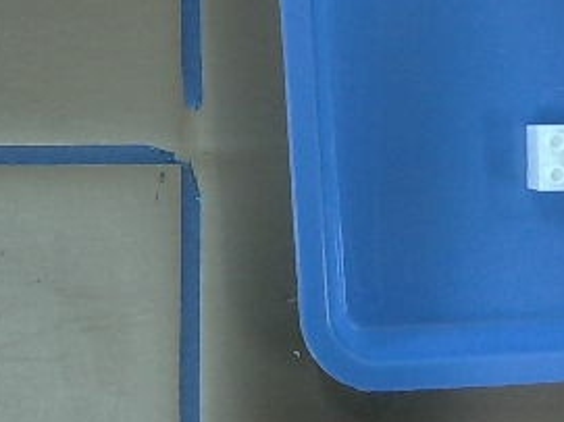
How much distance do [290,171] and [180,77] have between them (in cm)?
7.4

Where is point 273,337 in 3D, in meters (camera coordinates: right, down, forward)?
(-0.005, 0.064, 0.499)

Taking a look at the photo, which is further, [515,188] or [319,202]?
[515,188]

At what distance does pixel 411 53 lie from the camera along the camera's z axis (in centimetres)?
49.0

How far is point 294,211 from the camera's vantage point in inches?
18.22

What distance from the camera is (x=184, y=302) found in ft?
1.63

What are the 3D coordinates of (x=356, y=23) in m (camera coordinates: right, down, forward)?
(0.038, -0.095, 0.487)

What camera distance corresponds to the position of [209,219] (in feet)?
1.62

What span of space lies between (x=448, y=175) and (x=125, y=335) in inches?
7.22

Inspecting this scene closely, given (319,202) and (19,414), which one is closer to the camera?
(319,202)

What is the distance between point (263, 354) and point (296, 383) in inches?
0.89

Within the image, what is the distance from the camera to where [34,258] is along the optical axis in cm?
49.1

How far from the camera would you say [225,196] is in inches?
19.38

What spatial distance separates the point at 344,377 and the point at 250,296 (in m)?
0.06

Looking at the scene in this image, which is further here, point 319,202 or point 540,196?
point 540,196

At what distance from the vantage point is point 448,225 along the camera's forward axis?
19.59 inches

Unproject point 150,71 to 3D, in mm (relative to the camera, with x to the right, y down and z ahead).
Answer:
(-67, -71, 486)

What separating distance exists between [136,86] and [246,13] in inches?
2.65

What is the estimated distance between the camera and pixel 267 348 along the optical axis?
1.638ft

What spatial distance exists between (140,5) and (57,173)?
0.10m

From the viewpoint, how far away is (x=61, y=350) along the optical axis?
1.624 ft
